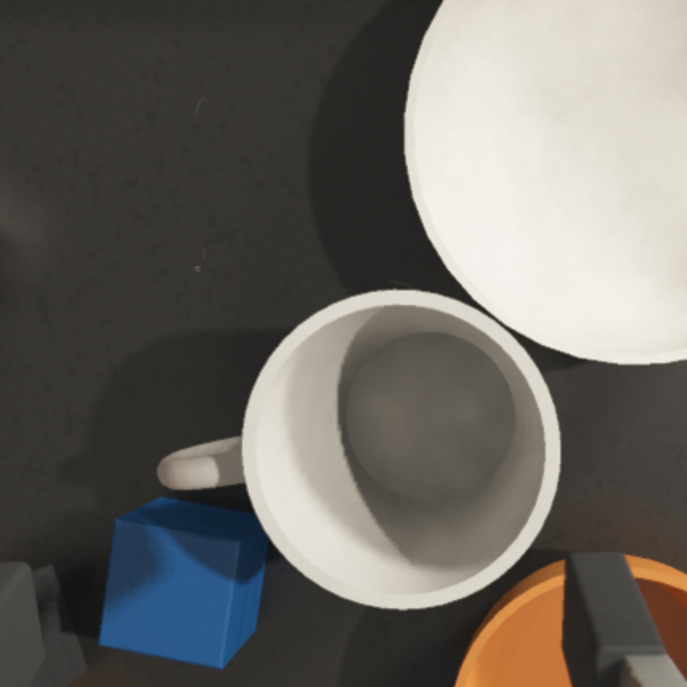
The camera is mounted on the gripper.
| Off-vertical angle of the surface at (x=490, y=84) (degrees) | 44 deg |
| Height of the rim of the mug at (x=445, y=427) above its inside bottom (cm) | 9.9 cm |
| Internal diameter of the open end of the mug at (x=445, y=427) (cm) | 7.9 cm |
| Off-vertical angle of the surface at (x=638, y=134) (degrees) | 90 deg |
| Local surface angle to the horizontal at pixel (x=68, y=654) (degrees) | 90 deg |
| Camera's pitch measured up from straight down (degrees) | 10 deg |
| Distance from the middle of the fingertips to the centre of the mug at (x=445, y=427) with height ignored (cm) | 1.4 cm |
